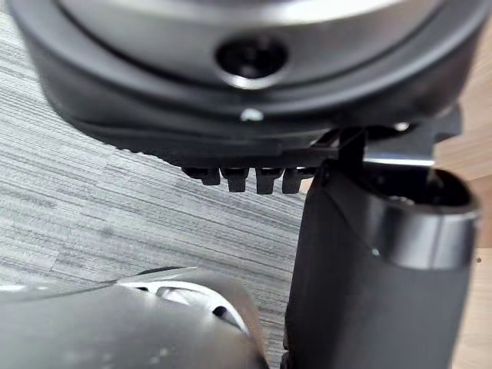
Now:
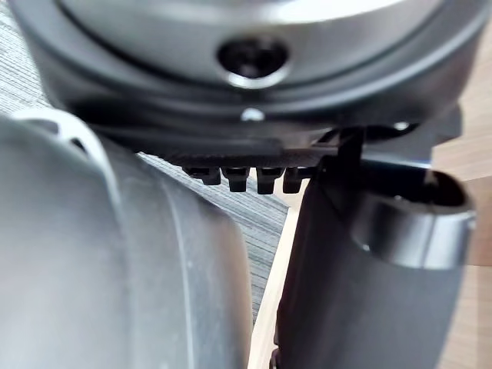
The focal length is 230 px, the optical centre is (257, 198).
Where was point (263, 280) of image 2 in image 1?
hidden
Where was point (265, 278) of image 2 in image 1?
hidden
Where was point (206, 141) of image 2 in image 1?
on the gripper
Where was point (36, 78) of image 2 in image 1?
hidden
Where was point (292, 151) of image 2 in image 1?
on the gripper
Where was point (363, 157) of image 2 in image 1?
on the gripper
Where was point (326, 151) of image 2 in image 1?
on the gripper
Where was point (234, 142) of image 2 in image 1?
on the gripper
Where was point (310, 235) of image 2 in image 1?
on the gripper
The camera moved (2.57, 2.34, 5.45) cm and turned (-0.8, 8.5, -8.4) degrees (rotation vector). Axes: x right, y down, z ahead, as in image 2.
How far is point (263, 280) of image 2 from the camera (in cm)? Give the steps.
Same point in image 1: hidden, so can't triangulate
Depth by eye ≈ 58.6 cm
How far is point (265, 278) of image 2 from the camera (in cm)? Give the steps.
Same point in image 1: hidden, so can't triangulate
Depth by eye ≈ 59.0 cm
